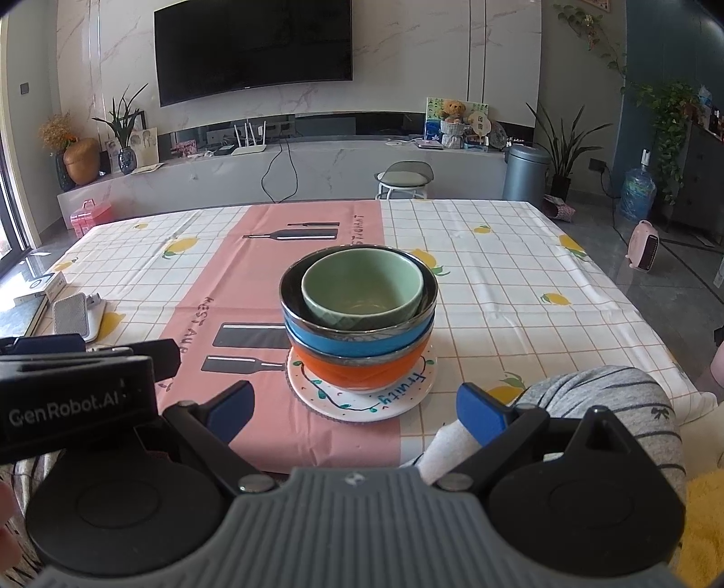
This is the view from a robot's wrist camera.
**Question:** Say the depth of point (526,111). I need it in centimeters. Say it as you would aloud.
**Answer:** one hundred seventy-two centimetres

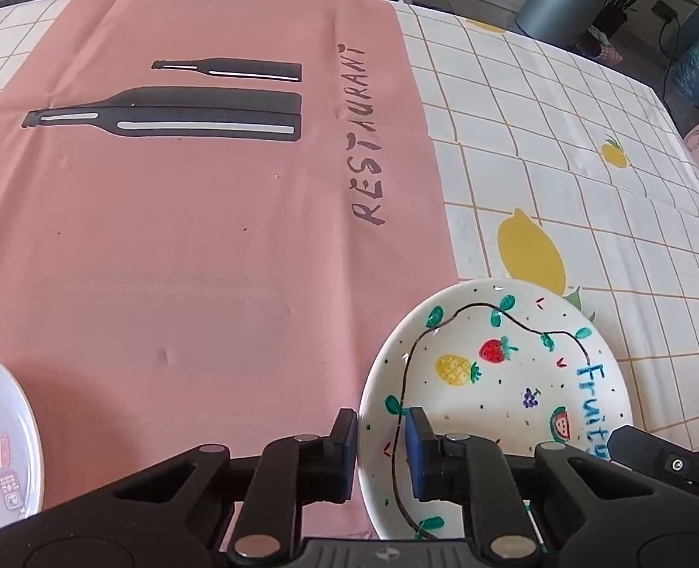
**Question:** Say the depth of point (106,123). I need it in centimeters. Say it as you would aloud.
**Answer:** twenty-one centimetres

